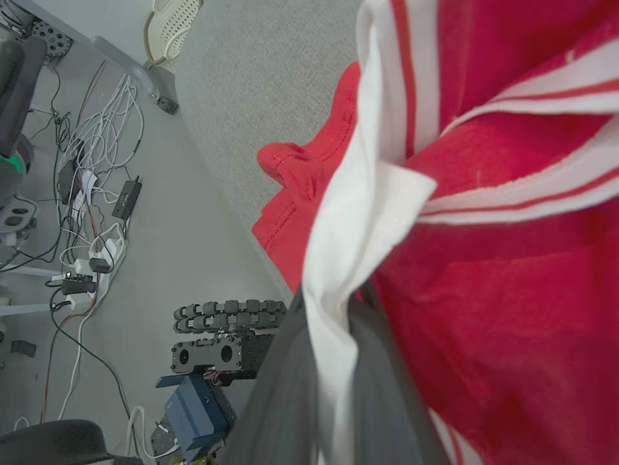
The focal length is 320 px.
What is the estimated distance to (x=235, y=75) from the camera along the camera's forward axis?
0.30 m

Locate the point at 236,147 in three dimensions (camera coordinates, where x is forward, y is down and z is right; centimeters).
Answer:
(29.1, -7.6, -6.6)

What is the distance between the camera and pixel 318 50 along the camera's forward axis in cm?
23.1

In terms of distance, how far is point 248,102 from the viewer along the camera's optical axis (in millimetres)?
281

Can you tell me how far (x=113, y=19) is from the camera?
87.2cm

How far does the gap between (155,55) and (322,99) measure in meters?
0.87

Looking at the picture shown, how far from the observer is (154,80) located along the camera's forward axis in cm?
99.3

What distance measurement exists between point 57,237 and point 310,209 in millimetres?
1650

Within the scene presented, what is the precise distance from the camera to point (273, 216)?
0.23 m

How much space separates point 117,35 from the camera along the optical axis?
35.56 inches

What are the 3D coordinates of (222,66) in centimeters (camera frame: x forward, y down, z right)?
(31.9, -16.5, -8.6)

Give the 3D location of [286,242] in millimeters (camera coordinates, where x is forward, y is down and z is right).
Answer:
(221, 7, -15)

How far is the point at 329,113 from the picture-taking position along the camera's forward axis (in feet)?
0.71

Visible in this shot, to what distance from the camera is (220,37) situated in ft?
1.09

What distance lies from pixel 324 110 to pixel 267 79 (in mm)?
77

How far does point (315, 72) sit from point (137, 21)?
0.96 m

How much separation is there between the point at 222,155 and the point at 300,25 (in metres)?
0.13
